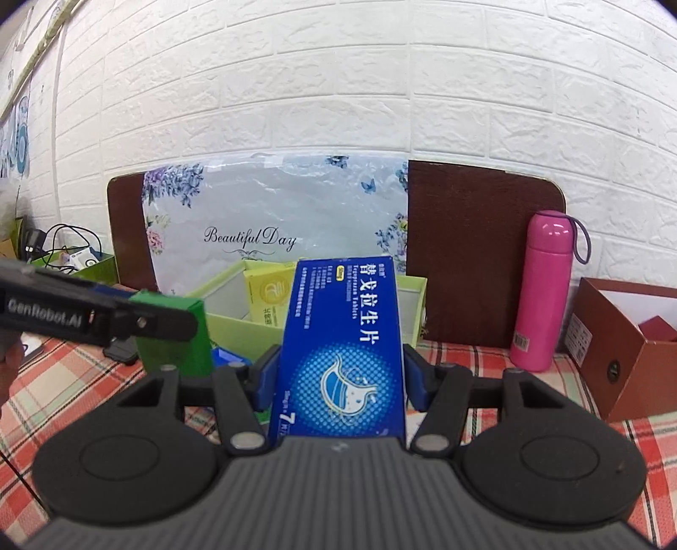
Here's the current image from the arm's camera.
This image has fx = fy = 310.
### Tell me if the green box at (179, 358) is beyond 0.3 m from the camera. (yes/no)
no

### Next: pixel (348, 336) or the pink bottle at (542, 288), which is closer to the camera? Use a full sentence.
In the comparison between pixel (348, 336) and the pink bottle at (542, 288), the closer to the camera is pixel (348, 336).

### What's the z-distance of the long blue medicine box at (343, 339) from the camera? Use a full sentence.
In this image, the depth of the long blue medicine box at (343, 339) is roughly 0.129 m.

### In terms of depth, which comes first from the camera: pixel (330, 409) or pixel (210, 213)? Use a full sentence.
Of the two, pixel (330, 409) and pixel (210, 213), the one nearest the camera is pixel (330, 409).

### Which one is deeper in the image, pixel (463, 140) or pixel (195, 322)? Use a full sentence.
Of pixel (195, 322) and pixel (463, 140), the one sitting further away is pixel (463, 140).

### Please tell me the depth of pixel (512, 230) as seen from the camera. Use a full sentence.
From the viewpoint of this photo, pixel (512, 230) is 0.358 m away.

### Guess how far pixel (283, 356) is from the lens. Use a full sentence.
Pixel (283, 356) has a depth from the camera of 0.127 m.

